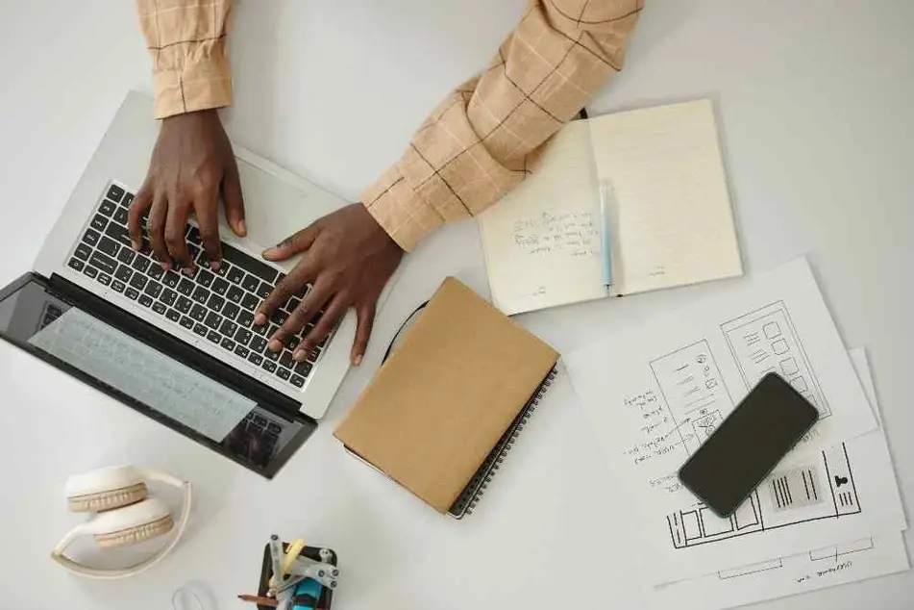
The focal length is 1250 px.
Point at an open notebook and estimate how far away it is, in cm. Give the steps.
Location: (638, 208)
Endpoints: (486, 267), (723, 165)
Size in the image = √((723 − 486)² + (267 − 165)²) = 258 px
Actual size ≈ 28.4 cm
Distance from the camera = focal length × actual size / size in the image = 1250 × 28.4 / 258 = 137.6 cm
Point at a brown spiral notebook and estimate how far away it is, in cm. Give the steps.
Location: (450, 399)
Endpoints: (396, 480), (504, 315)
Size in the image = √((504 − 396)² + (480 − 315)²) = 197 px
Actual size ≈ 21.2 cm
Distance from the camera = focal length × actual size / size in the image = 1250 × 21.2 / 197 = 134.5 cm
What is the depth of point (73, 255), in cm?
133.3
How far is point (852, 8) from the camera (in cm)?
138.4
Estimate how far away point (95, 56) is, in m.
1.387
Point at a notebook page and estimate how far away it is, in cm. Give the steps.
Location: (666, 196)
Endpoints: (649, 108), (683, 283)
Size in the image = √((683 − 649)² + (283 − 108)²) = 178 px
Actual size ≈ 19.7 cm
Distance from the camera = focal length × actual size / size in the image = 1250 × 19.7 / 178 = 138.3 cm
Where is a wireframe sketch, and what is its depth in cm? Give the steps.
Location: (776, 502)
Endpoints: (670, 537), (852, 477)
Size in the image = √((852 − 670)² + (537 − 477)²) = 192 px
Actual size ≈ 21.1 cm
Distance from the camera = focal length × actual size / size in the image = 1250 × 21.1 / 192 = 137.4 cm
